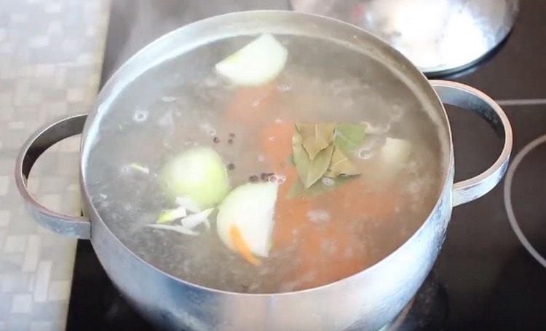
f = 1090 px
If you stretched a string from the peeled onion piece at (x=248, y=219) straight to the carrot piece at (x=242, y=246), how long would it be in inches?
0.8 inches
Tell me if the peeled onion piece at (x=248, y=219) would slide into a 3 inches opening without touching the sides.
yes
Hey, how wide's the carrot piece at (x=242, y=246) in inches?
0.3 inches
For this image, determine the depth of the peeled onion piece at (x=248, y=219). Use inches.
27.5 inches
